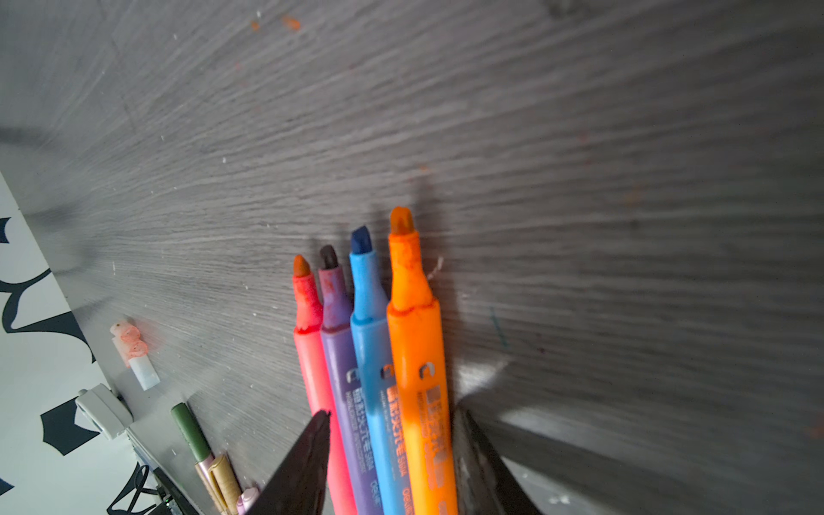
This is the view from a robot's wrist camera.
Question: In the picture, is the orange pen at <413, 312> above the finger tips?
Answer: Yes.

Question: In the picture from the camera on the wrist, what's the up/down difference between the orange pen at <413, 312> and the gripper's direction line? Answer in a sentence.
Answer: The gripper's vertical error to the orange pen at <413, 312>, expressed in its own frame, is 1.7 inches up.

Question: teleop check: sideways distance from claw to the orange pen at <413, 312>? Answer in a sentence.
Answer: The side offset from the fingertips to the orange pen at <413, 312> works out to 0.2 inches to the right.

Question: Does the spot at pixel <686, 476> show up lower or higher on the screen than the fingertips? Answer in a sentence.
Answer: In the shot, the spot at pixel <686, 476> appears lower than the fingertips.

